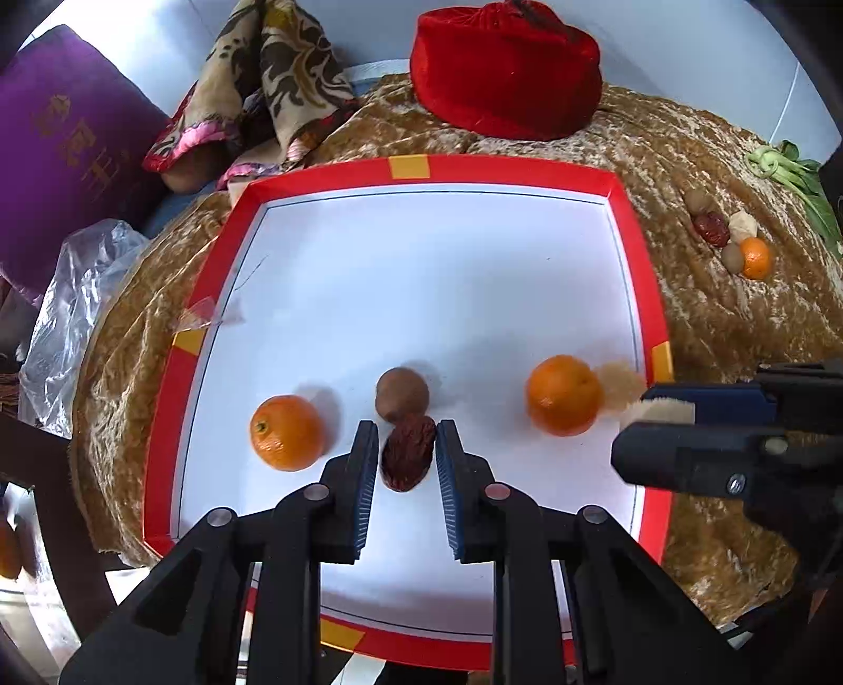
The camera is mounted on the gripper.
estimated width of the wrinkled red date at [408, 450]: 0.018 metres
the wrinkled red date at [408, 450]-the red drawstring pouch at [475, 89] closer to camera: the wrinkled red date
